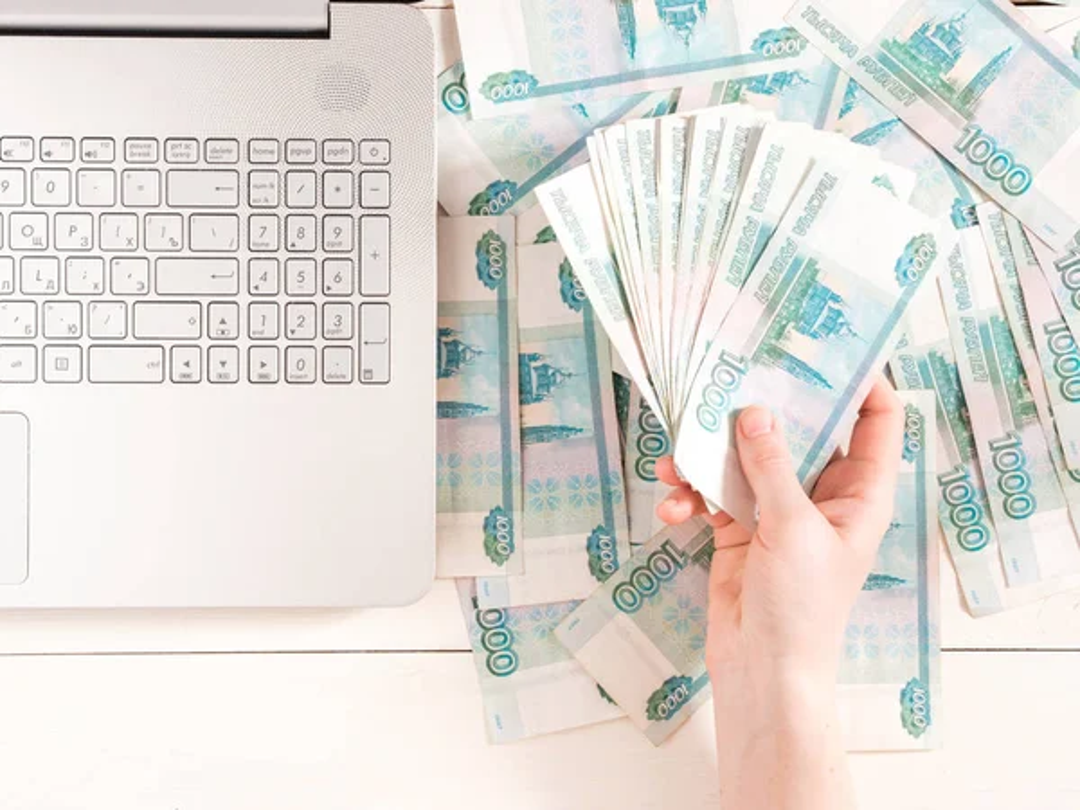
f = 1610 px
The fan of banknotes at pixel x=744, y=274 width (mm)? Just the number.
165
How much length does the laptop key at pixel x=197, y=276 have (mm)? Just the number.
36
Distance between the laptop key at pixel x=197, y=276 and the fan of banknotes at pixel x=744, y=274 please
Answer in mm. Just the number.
240
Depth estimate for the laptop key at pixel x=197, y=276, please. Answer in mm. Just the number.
693
